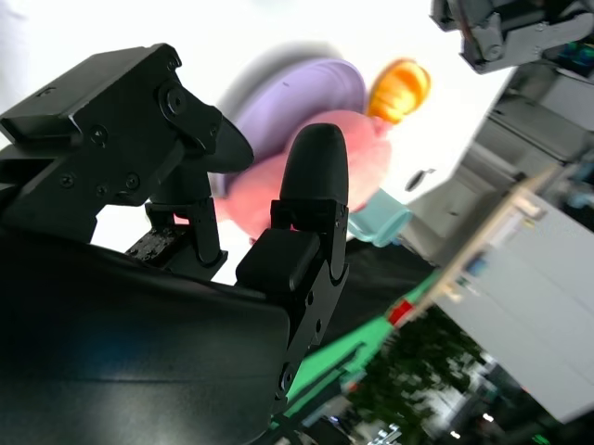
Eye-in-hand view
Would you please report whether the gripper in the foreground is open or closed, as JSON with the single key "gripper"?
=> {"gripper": "open"}
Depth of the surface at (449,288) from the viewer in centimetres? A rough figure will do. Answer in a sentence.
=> Looking through the camera, the surface at (449,288) is about 251 cm away.
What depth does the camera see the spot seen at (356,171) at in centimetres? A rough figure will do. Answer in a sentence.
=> The photo places the spot seen at (356,171) at a depth of 35 cm.
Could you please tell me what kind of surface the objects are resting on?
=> A white tabletop.
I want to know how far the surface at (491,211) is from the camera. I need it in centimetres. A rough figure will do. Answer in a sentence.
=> Measured from the camera, the surface at (491,211) is 197 cm away.
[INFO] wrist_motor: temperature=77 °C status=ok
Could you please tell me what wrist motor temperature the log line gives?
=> The log line gives a wrist motor temperature of 77 °C.
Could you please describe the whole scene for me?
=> A black gripper reaches over a white surface holding a few colourful items, including a round purple dish, a soft-looking pink object, a shiny orange item and a teal item. Part of another dark mechanical device shows at the top right. Beyond the table, the blurry background includes pale furniture, something bright green and leafy foliage.
